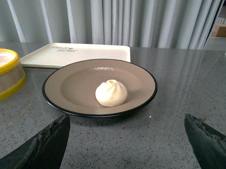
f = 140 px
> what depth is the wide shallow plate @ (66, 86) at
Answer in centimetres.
30.3 centimeters
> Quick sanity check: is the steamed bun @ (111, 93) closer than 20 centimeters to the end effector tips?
Yes
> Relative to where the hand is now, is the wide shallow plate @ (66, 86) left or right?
Left
